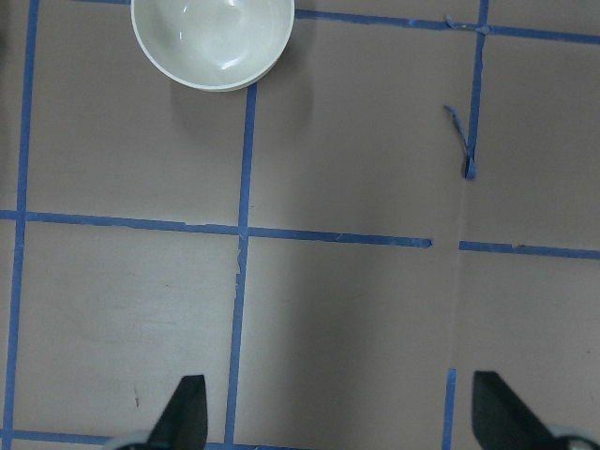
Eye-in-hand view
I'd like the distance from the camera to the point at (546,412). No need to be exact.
Around 48 centimeters.
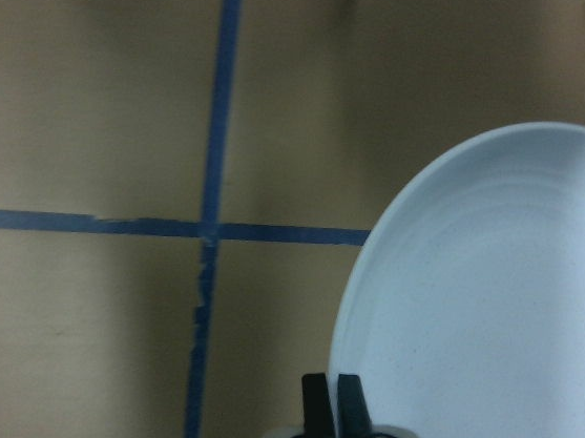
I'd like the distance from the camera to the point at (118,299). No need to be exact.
Around 27 centimeters.
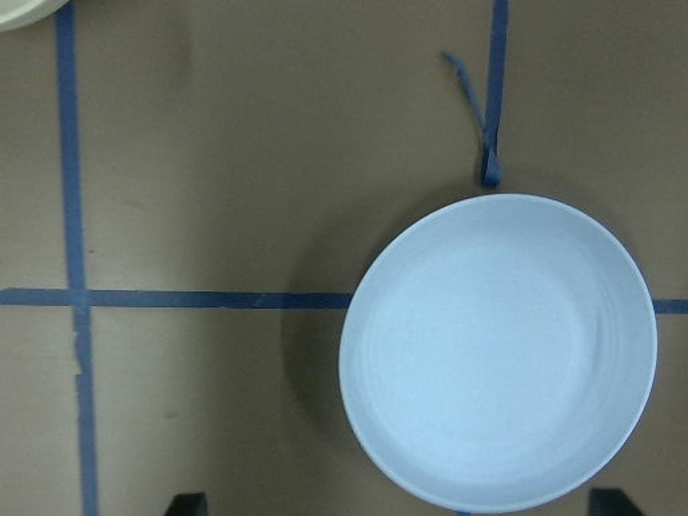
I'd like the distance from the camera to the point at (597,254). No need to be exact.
Around 42 centimeters.
